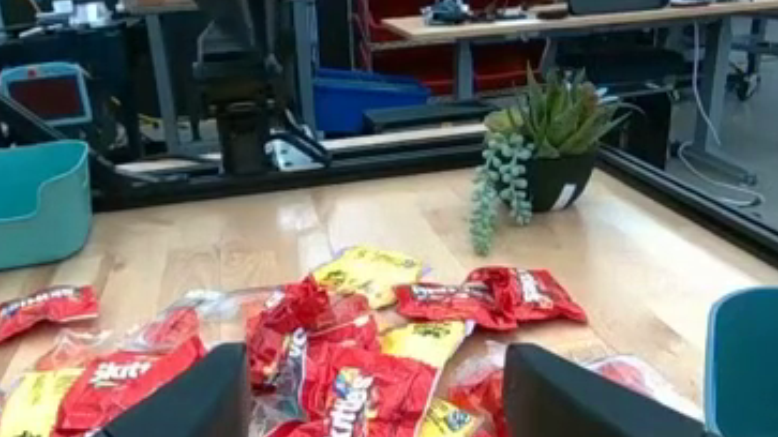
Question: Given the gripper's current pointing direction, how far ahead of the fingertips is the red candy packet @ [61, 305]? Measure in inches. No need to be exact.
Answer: 14 inches

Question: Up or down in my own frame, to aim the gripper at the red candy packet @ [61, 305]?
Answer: down

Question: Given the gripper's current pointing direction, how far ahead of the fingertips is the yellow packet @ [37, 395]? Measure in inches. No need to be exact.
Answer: 9 inches

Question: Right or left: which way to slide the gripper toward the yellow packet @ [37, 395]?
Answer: left

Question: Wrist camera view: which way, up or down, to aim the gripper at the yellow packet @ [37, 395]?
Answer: down

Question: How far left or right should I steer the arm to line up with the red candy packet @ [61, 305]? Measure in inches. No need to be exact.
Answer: 8 inches to the left

